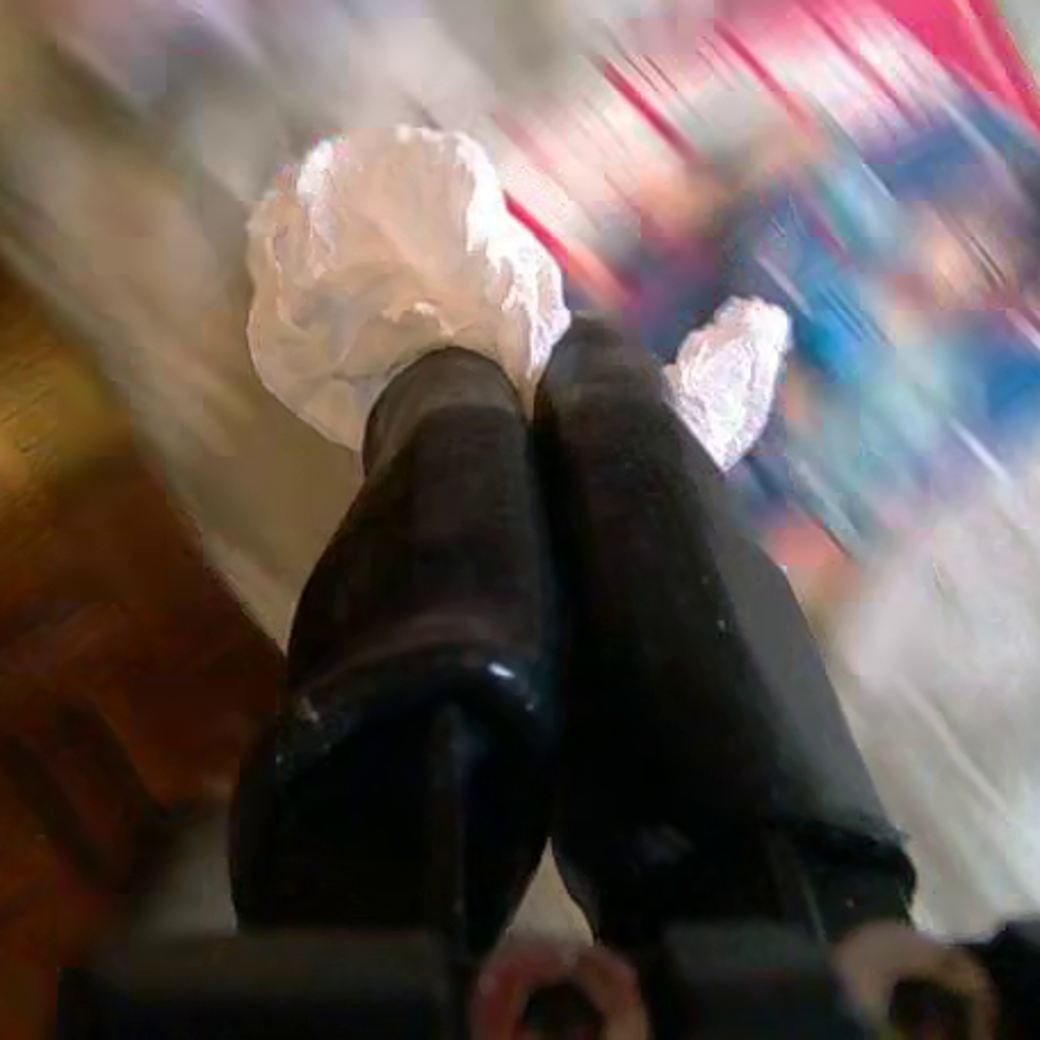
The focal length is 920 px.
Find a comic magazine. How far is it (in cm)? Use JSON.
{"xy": [826, 144], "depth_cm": 22.7}
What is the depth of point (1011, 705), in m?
0.255
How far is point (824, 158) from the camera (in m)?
0.227
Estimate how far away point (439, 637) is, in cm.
7.3
